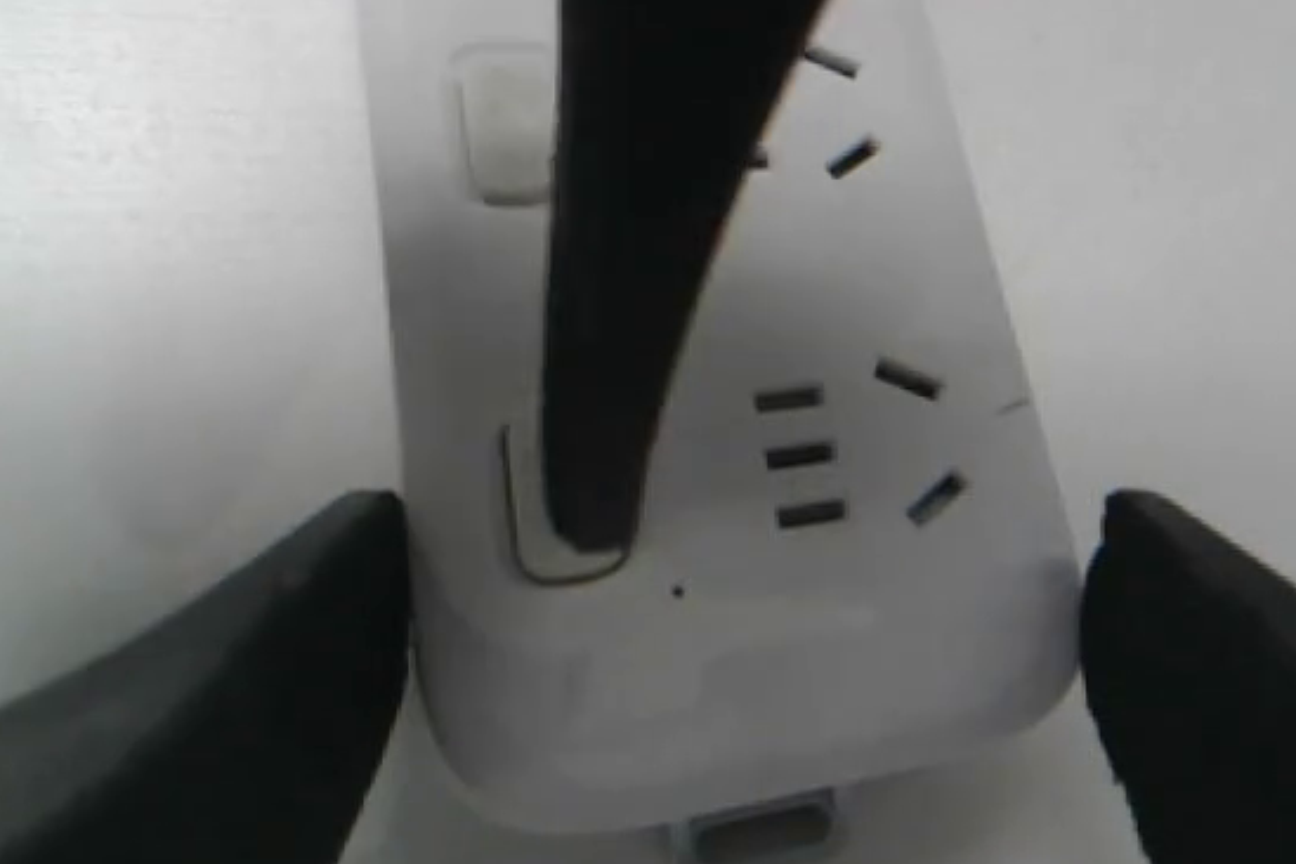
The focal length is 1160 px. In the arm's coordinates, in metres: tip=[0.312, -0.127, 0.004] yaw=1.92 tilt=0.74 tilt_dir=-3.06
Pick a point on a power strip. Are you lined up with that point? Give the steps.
Power strip: at (773, 629)
Going straight down, the gripper lands at: (760, 625)
Gap right in the picture ~ 0.000 m
Gap up in the picture ~ -0.001 m
Picture right, in the arm's axes = (cos(yaw), sin(yaw)) = (cos(1.92), sin(1.92)) = (-0.342, 0.940)
Picture up, in the arm's axes = (-sin(yaw), cos(yaw)) = (-0.940, -0.342)
Move = gap right * picture right + gap up * picture up = 0.000 * (-0.342, 0.940) + (-0.001) * (-0.940, -0.342) = (0.001, 0.000) m
Target = tip + move = (0.312, -0.127) + (0.001, 0.000) = (0.313, -0.127) m
Length of the move = sqrt(0.001**2 + 0.000**2) = 0.001 m
Lined up (within 0.02 m)? 0.001 < 0.02, so yes
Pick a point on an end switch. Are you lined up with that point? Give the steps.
End switch: at (525, 546)
Going straight down, the gripper lands at: (760, 625)
Gap right in the picture ~ -0.025 m
Gap up in the picture ~ 0.006 m
Picture right, in the arm's axes = (cos(yaw), sin(yaw)) = (cos(1.92), sin(1.92)) = (-0.342, 0.940)
Picture up, in the arm's axes = (-sin(yaw), cos(yaw)) = (-0.940, -0.342)
Move = gap right * picture right + gap up * picture up = -0.025 * (-0.342, 0.940) + 0.006 * (-0.940, -0.342) = (0.003, -0.026) m
Target = tip + move = (0.312, -0.127) + (0.003, -0.026) = (0.315, -0.153) m
Length of the move = sqrt(0.003**2 + (-0.026)**2) = 0.026 m
Lined up (within 0.02 m)? 0.026 >= 0.02, so no
